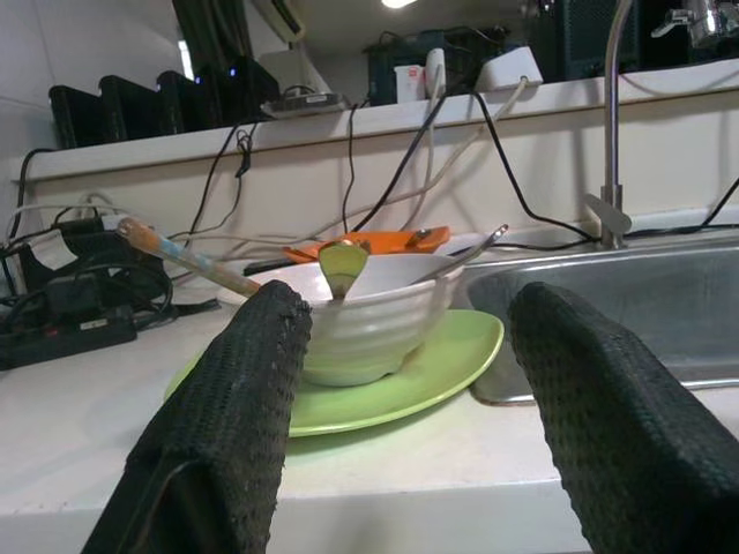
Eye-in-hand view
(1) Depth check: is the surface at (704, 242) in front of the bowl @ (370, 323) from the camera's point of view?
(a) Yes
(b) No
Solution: b
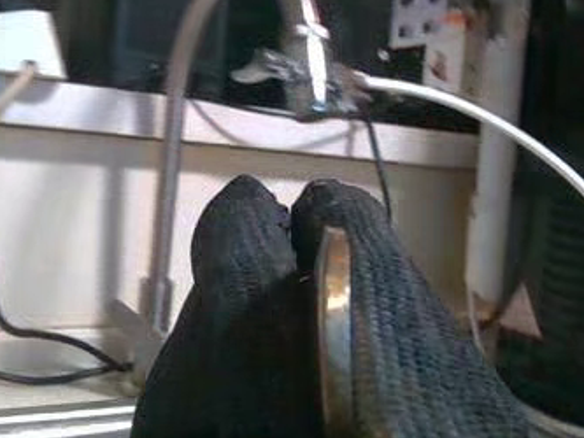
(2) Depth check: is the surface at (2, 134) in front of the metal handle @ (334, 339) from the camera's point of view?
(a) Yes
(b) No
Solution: b
